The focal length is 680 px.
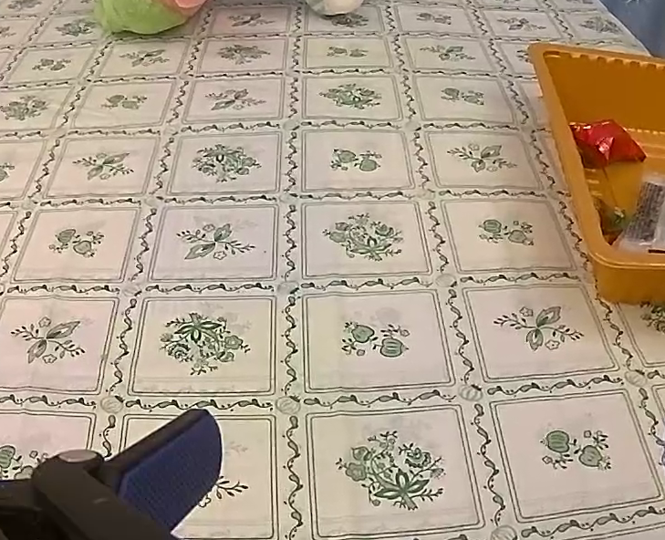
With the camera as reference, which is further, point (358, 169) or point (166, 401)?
point (358, 169)

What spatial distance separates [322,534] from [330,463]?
0.040 metres

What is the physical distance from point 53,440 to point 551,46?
481 mm

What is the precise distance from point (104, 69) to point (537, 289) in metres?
0.455

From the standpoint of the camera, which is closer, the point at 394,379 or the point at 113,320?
the point at 394,379

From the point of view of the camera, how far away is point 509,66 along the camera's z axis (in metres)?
0.633

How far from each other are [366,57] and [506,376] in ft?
1.230

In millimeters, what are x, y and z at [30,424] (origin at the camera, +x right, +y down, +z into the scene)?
(-172, 86, 351)

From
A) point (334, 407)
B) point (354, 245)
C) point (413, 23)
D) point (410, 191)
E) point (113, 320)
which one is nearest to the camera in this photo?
point (334, 407)

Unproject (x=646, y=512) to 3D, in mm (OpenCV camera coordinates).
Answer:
(158, 128, 310)

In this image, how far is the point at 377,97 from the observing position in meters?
0.579

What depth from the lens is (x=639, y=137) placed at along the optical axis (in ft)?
1.815

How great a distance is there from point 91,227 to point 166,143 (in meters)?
0.106

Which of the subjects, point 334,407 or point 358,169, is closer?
point 334,407

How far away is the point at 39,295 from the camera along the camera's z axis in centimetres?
41.8

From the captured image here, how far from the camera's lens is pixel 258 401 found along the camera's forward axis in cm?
36.6

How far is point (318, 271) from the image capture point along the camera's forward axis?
43.6 centimetres

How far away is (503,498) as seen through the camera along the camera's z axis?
0.322m

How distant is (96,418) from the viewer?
1.167 ft

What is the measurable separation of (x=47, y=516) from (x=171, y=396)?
11.31 inches

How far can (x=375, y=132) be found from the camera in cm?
54.4

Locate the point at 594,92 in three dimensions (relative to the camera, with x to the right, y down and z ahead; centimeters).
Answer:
(22.4, -15.5, 54.6)

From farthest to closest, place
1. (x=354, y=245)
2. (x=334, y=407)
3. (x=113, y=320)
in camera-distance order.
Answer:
(x=354, y=245) > (x=113, y=320) > (x=334, y=407)
